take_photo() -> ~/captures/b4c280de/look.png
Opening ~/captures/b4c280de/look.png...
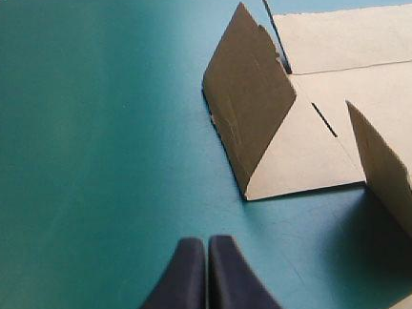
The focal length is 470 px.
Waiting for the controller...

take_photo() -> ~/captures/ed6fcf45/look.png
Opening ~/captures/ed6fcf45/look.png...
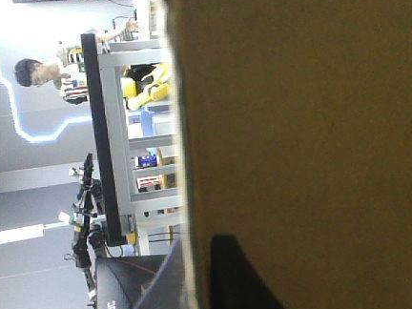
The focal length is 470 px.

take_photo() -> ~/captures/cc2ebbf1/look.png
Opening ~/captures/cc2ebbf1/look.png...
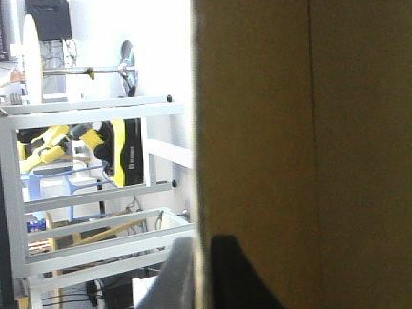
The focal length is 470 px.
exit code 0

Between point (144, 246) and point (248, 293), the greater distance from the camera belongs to point (144, 246).
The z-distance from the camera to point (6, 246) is one thousand nine hundred fifty-nine millimetres.
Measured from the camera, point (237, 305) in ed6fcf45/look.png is eighty-four millimetres away.
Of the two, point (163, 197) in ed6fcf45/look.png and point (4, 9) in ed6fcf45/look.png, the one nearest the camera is point (163, 197) in ed6fcf45/look.png.
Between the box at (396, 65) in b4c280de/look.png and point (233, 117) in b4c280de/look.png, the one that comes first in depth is point (233, 117) in b4c280de/look.png.
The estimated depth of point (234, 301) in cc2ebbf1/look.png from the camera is eighty-five millimetres.
